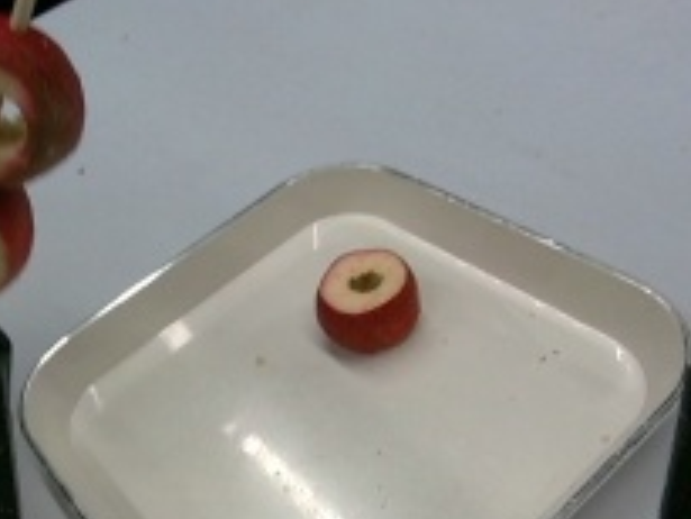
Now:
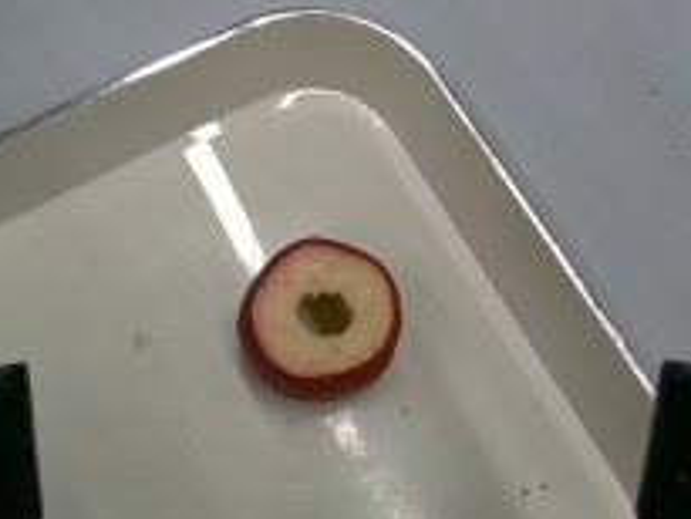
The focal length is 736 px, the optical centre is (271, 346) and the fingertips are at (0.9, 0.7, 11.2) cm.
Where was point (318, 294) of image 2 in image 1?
[358, 276]
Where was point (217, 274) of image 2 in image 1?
[300, 314]
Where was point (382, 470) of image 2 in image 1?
[437, 376]
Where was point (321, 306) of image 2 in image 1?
[362, 281]
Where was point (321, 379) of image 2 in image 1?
[373, 309]
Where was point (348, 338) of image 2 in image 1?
[382, 287]
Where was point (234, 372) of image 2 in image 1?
[323, 355]
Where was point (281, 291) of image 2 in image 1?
[336, 280]
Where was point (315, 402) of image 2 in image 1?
[382, 352]
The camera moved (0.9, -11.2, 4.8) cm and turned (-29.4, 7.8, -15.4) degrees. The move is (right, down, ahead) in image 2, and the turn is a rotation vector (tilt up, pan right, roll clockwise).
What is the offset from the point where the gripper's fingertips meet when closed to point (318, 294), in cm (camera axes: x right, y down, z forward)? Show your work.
Match in image 1: (358, 276)
Lens distortion: small
With the camera's turn undone = (358, 276) rotated by (29.4, -7.8, 15.4) degrees = (340, -139)
Parallax in y = -139 - 294 = -433 px
Pixels from centre = -139 - 346 = -485 px
Depth = (focal length × move down - pixels from centre × move ahead) / parallax = (736 × (-11.2) - (-485) × 4.8) / (-433) = (-8243.2 - (-2328)) / (-433) = -5915.2 / (-433) = 13.7 cm
Right of the camera = (x - centre x) × depth / focal length = (318 - 271) × 13.7 / 736 = 0.9 cm
Down from the camera = (y - centre y) × depth / focal length = (294 - 346) × 13.7 / 736 = -1.0 cm
From the fingertips = (right, down, depth) - fingertips = (0.9, -1.0, 13.7) - (0.9, 0.7, 11.2) = (0.0, -1.7, 2.5) cm
Would closing now pinch that exact spot? no
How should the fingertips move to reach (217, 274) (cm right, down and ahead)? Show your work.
Match in image 1: (300, 314)
Lens distortion: small
With the camera's turn undone = (300, 314) rotated by (29.4, -7.8, 15.4) degrees = (261, -112)
Parallax in y = -112 - 274 = -386 px
Pixels from centre = -112 - 346 = -458 px
Depth = (focal length × move down - pixels from centre × move ahead) / parallax = (736 × (-11.2) - (-458) × 4.8) / (-386) = (-8243.2 - (-2198.4)) / (-386) = -6044.8 / (-386) = 15.7 cm
Right of the camera = (x - centre x) × depth / focal length = (217 - 271) × 15.7 / 736 = -1.2 cm
Down from the camera = (y - centre y) × depth / focal length = (274 - 346) × 15.7 / 736 = -1.5 cm
From the fingertips = (right, down, depth) - fingertips = (-1.2, -1.5, 15.7) - (0.9, 0.7, 11.2) = (-2.1, -2.2, 4.5) cm
Would closing now pinch that exact spot? no
